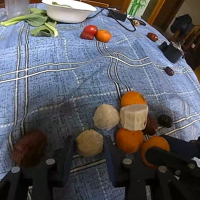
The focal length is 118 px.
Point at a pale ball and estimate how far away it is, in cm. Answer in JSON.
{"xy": [106, 116], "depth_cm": 12.8}
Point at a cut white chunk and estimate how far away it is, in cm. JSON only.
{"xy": [134, 117], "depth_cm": 11.0}
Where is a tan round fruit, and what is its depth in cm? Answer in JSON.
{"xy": [89, 147], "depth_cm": 10.9}
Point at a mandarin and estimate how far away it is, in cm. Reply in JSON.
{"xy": [103, 35], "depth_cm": 22.3}
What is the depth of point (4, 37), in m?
0.185
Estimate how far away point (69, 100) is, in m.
0.148
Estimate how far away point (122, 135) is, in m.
0.124
